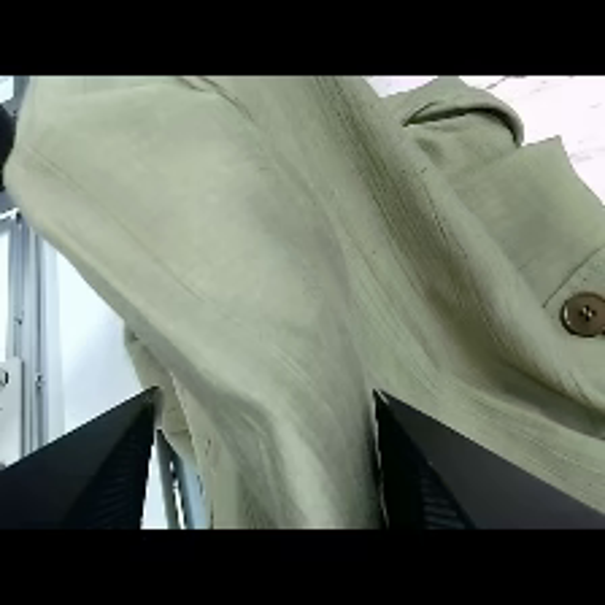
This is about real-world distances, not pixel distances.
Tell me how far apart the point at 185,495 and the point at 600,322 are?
240 millimetres

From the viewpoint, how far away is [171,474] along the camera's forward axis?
1.174 ft

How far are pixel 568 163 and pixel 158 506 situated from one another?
12.16 inches

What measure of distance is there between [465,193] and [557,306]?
3.38 inches

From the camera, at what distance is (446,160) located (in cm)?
38.0

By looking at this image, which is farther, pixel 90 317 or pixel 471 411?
pixel 90 317

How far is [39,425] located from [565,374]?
1.053 ft

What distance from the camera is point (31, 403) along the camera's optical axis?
1.404 feet

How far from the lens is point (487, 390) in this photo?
1.021ft

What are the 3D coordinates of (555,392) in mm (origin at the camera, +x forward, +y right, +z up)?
(300, 142, -28)

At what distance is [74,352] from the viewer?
44.5 centimetres

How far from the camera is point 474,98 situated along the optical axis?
15.83 inches

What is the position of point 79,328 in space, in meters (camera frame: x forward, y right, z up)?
(0.457, -0.135, 0.006)

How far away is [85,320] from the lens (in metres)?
0.460

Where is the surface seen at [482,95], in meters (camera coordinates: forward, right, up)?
(0.403, 0.143, 0.156)

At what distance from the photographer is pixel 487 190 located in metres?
0.365

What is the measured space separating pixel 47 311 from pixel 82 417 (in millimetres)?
109

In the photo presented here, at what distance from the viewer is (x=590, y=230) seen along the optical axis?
0.344m

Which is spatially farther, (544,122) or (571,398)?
(544,122)

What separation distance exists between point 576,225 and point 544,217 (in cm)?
1.7

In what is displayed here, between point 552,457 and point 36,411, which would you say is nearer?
point 552,457
